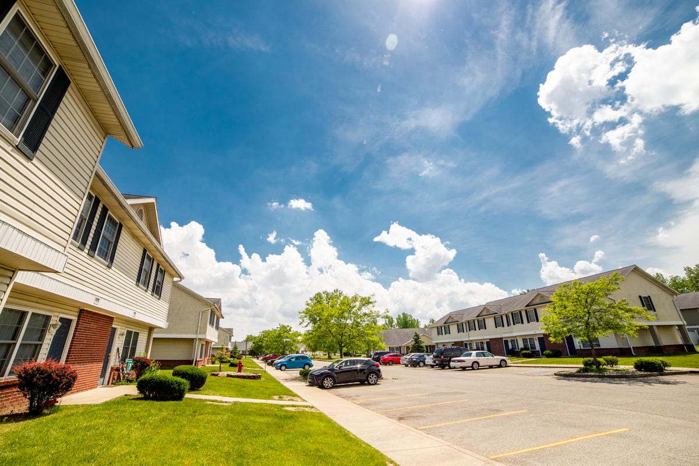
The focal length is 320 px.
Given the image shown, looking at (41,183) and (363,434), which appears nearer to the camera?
(41,183)

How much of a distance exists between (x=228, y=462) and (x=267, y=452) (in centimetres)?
79

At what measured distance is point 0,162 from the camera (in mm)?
4758

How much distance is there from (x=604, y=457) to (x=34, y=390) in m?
11.7

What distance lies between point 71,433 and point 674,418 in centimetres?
1375

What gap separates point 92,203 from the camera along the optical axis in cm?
1011

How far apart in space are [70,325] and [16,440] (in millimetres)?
6002

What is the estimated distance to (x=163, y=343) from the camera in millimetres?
28422

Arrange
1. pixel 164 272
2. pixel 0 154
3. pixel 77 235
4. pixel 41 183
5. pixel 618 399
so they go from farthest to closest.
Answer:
pixel 164 272 > pixel 618 399 > pixel 77 235 > pixel 41 183 > pixel 0 154

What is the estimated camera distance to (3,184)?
4805mm

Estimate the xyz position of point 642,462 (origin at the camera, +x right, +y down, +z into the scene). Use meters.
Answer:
(5.00, 3.92, 5.48)

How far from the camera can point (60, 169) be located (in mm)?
6195

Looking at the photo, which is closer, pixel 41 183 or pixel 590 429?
pixel 41 183

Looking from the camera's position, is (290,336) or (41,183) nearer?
(41,183)

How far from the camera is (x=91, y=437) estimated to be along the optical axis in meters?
5.88

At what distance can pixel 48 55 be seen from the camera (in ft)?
18.5

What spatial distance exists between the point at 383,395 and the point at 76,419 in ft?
38.2

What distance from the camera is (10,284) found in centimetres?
566

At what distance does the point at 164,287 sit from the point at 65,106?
15801 millimetres

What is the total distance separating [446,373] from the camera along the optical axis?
26.8 metres

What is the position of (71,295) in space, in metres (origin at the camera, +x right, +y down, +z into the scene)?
(-7.67, 1.73, 8.88)

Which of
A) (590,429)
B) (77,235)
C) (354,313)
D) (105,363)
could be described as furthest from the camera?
(354,313)

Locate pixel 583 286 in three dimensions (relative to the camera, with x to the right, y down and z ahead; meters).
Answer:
(14.55, 3.31, 19.95)
